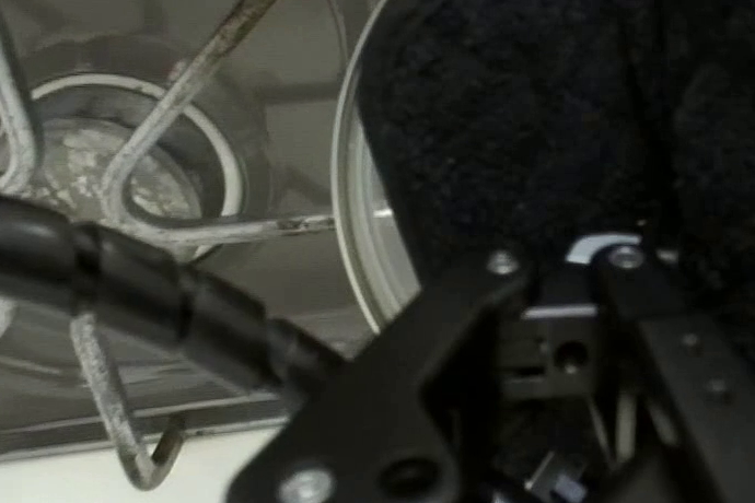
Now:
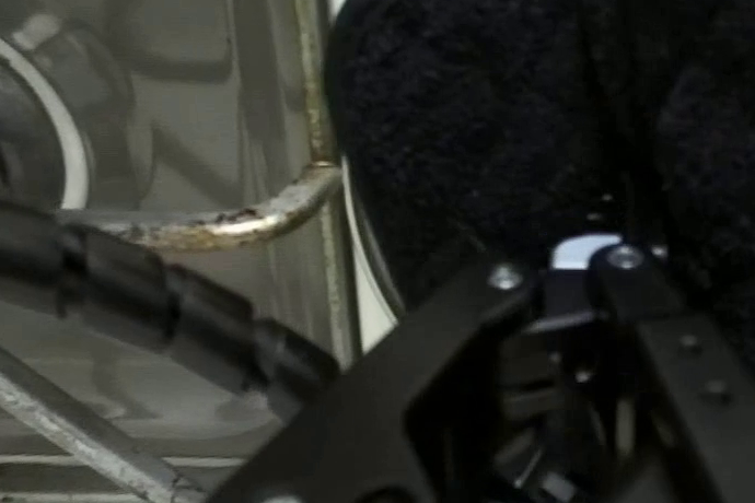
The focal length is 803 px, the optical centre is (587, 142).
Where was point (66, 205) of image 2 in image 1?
[227, 210]
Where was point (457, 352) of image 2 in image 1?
on the gripper
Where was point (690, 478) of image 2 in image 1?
on the gripper
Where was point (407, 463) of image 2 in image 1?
on the gripper
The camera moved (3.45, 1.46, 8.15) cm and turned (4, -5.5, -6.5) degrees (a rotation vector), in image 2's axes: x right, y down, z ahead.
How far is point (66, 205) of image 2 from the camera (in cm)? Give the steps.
Match in image 1: (227, 210)
Lens distortion: small
Corrected for the turn = (227, 210) rotated by (-4, 5.5, 6.5) degrees = (306, 227)
Parallax in x = 306 - 66 = 240 px
Pixels from centre = 306 - 587 = -281 px
Depth = (focal length * move right - pixels from centre * move ahead) / parallax = (803 * 3.45 - (-281) * 8.15) / 240 = (2770.35 - (-2290.15)) / 240 = 5060.5 / 240 = 21.1 cm
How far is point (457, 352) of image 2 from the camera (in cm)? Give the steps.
Match in image 1: it moves with the camera, so can't triangulate
Estimated depth ≈ 10.3 cm
